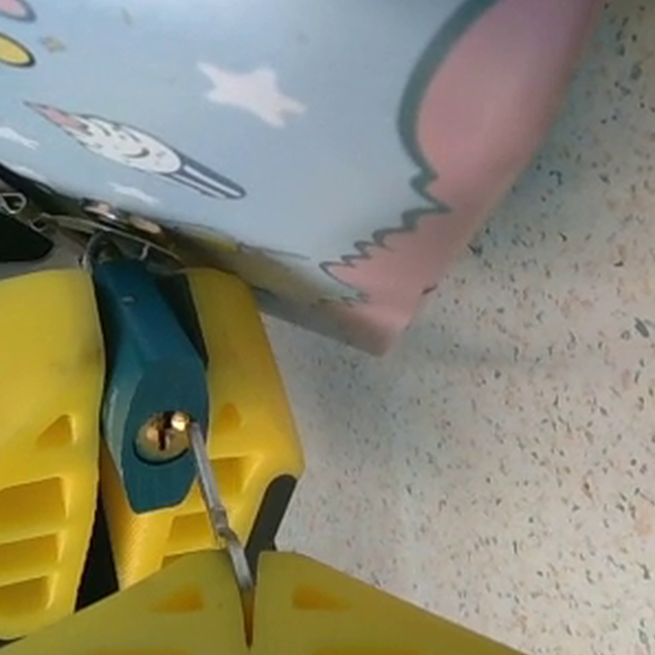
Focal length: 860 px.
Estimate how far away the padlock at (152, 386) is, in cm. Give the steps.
Actual size ≈ 3.2 cm
Edge pixels: (146, 265), (160, 508)
Size in pixels = √((160 − 146)² + (508 − 265)²) = 243 px
Distance from the camera = focal length × actual size / size in pixels = 860 × 3.2 / 243 = 11.3 cm
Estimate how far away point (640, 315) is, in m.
0.199
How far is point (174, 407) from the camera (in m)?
0.107
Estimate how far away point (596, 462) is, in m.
0.221
